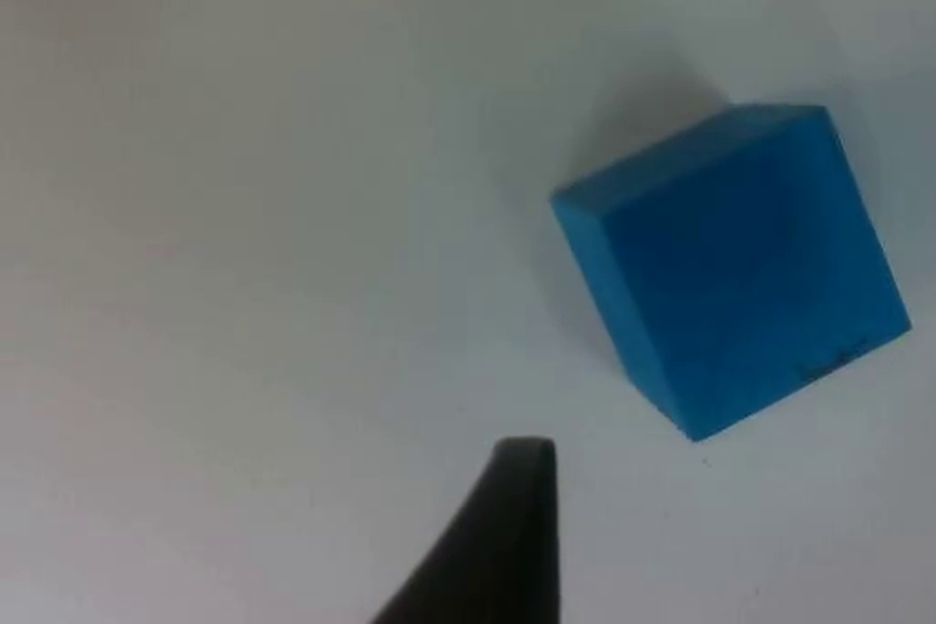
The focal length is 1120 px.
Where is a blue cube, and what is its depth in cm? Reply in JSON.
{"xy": [732, 260], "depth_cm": 21.2}
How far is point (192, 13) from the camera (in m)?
0.232
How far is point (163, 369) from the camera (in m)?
0.236
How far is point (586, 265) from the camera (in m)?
0.241
